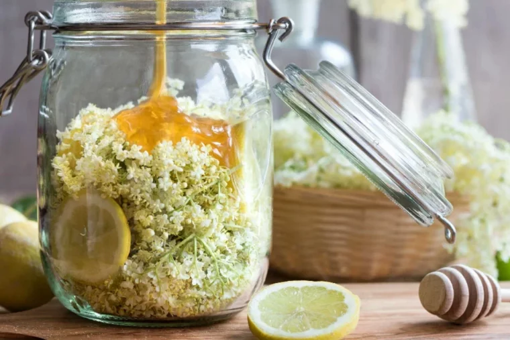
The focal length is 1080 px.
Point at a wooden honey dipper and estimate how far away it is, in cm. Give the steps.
Pixel: (461, 294)
Edges: (419, 292), (509, 297)
Size in the image = √((509 - 419)² + (297 - 292)²) = 90 px
Real size ≈ 5.2 cm
Distance from the camera = focal length × real size / size in the image = 1080 × 5.2 / 90 = 62.4 cm
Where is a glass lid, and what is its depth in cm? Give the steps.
Pixel: (368, 137)
Edges: (268, 44), (453, 227)
Size in the image = √((453 - 268)² + (227 - 44)²) = 260 px
Real size ≈ 14.9 cm
Distance from the camera = focal length × real size / size in the image = 1080 × 14.9 / 260 = 61.9 cm
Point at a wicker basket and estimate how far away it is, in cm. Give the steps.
Pixel: (352, 237)
Edges: (273, 227), (450, 255)
Size in the image = √((450 - 273)² + (255 - 227)²) = 179 px
Real size ≈ 12.7 cm
Distance from the camera = focal length × real size / size in the image = 1080 × 12.7 / 179 = 76.6 cm
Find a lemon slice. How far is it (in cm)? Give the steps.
Pixel: (90, 238)
Edges: (86, 282), (94, 192)
Size in the image = √((94 - 86)² + (282 - 192)²) = 90 px
Real size ≈ 5.1 cm
Distance from the camera = focal length × real size / size in the image = 1080 × 5.1 / 90 = 61.2 cm
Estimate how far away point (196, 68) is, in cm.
62.6
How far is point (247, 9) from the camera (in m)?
0.625
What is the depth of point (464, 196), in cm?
74.7
